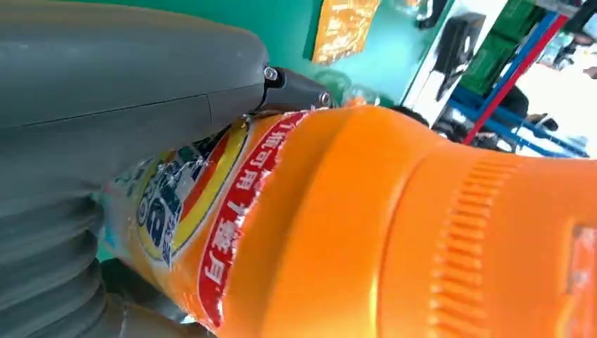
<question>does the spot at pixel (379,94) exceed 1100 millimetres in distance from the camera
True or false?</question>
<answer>False.</answer>
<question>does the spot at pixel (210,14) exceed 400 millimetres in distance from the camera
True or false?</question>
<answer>False.</answer>
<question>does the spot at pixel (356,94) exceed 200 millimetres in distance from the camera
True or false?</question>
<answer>True.</answer>
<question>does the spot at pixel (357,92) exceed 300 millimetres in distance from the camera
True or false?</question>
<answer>True.</answer>
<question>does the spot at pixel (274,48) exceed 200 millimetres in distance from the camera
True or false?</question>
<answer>True.</answer>
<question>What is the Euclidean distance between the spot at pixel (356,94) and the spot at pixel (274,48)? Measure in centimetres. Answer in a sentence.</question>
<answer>As the crow flies, the spot at pixel (356,94) to the spot at pixel (274,48) is 27.2 centimetres.</answer>
